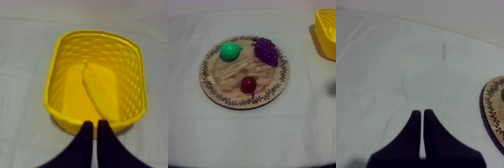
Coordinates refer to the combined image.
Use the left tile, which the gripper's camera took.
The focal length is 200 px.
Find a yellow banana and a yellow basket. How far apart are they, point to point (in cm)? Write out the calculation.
Yellow banana: at (99, 94), depth: about 45.7 cm
Yellow basket: at (130, 71), depth: about 44.0 cm
Difference across the image: about 8.6 cm
Depth difference = 45.7 - 44.0 = 1.7 cm
Total distance = sqrt(difference across the image^2 + depth difference^2) = sqrt(8.6^2 + 1.7^2) = 8.8 cm
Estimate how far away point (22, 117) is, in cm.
39.9
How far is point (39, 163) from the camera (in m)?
0.357
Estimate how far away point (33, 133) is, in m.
0.385
